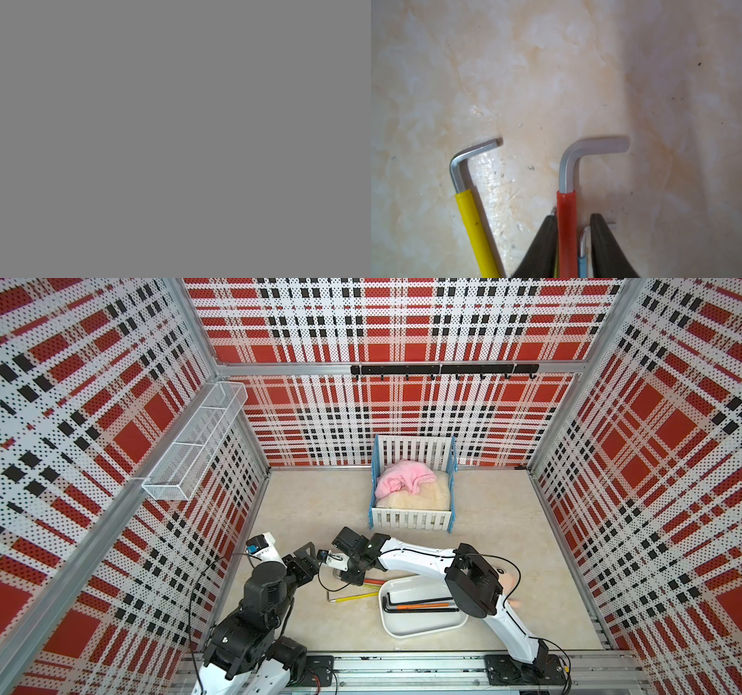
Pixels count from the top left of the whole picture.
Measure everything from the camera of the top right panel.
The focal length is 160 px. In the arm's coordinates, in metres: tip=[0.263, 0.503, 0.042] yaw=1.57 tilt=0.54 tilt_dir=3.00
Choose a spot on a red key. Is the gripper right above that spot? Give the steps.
Red key: at (566, 203)
Going straight down, the gripper lands at: (570, 218)
Offset right in the picture ~ -0.003 m
Offset up in the picture ~ 0.010 m
Picture right, in the arm's axes = (cos(yaw), sin(yaw)) = (cos(1.57), sin(1.57)) = (0.001, 1.000)
Picture up, in the arm's axes = (-sin(yaw), cos(yaw)) = (-1.000, 0.001)
Move = offset right * picture right + offset up * picture up = -0.003 * (0.001, 1.000) + 0.010 * (-1.000, 0.001) = (-0.010, -0.003) m
Goal = tip + move = (0.263, 0.503) + (-0.010, -0.003) = (0.253, 0.500) m
Distance to move = sqrt((-0.010)**2 + (-0.003)**2) = 0.010 m
Lined up (within 0.02 m)? 0.010 < 0.02, so yes
